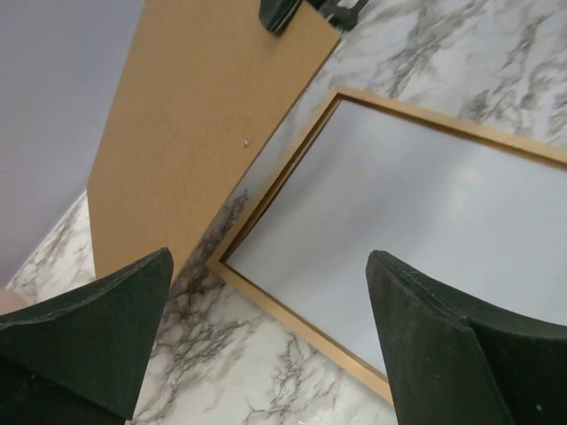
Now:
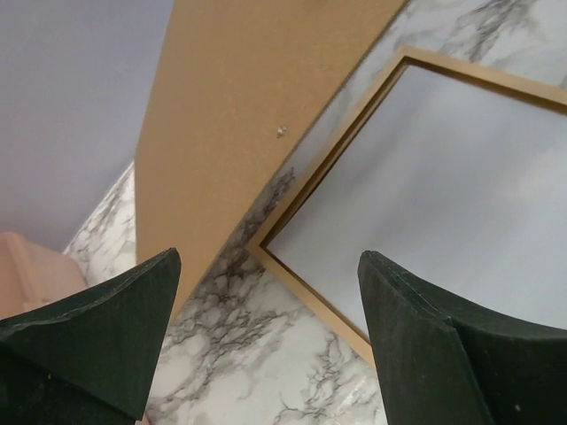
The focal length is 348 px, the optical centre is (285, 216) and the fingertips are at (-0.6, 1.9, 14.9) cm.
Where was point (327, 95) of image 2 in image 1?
[281, 115]
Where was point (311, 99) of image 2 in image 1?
[268, 118]
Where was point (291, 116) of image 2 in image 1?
[254, 131]
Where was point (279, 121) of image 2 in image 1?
[245, 135]
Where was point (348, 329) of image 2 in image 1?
[306, 328]
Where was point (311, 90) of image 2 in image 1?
[268, 112]
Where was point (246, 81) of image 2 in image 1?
[217, 108]
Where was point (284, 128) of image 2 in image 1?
[249, 140]
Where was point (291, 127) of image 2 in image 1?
[254, 139]
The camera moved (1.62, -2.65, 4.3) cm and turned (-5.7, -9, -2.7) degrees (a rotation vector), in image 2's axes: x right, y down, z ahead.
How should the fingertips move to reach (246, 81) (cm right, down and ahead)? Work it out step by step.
Same point in image 1: (217, 108)
Lens distortion: small
Corrected for the turn = (217, 108) rotated by (5.7, 9, 2.7) degrees = (277, 69)
Shift in x = 277 - 246 = 31 px
Pixels from centre = 277 - 285 = -8 px
Depth = (focal length · move right - pixels from centre · move ahead) / shift = (348 · 1.62 - (-8) · 4.3) / 31 = (563.76 - (-34.4)) / 31 = 598.16 / 31 = 19.3 cm
Right of the camera = (x - centre x) · depth / focal length = (246 - 285) · 19.3 / 348 = -2.2 cm
Down from the camera = (y - centre y) · depth / focal length = (81 - 216) · 19.3 / 348 = -7.5 cm
From the fingertips = (right, down, depth) - fingertips = (-2.2, -7.5, 19.3) - (-0.6, 1.9, 14.9) = (-1.6, -9.4, 4.4) cm
Between the fingers? no
